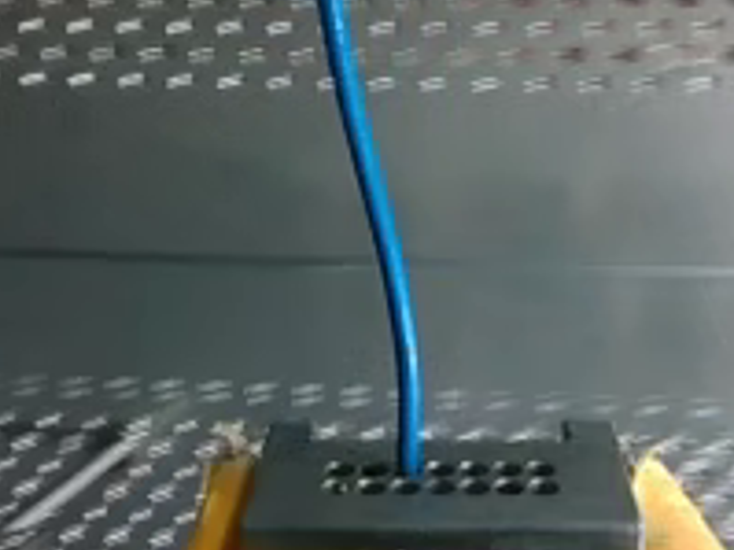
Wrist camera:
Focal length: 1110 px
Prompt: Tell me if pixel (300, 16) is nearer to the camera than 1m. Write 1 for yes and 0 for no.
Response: 1

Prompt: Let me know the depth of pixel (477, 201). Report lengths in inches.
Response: 17.1in, roughly.

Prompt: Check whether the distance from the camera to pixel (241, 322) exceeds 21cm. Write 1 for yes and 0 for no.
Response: 1

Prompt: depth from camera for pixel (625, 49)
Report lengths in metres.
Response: Estimated at 0.418m.

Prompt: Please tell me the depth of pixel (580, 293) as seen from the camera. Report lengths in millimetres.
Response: Roughly 433mm from the viewpoint.

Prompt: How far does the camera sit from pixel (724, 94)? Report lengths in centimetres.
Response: Maybe 41.3cm.

